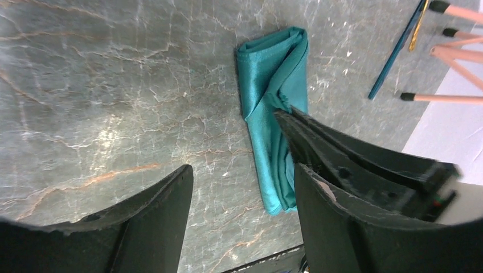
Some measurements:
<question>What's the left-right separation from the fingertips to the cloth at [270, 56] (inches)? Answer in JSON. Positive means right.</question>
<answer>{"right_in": 1}</answer>
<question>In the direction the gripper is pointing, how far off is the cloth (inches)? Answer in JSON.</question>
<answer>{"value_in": 4}</answer>
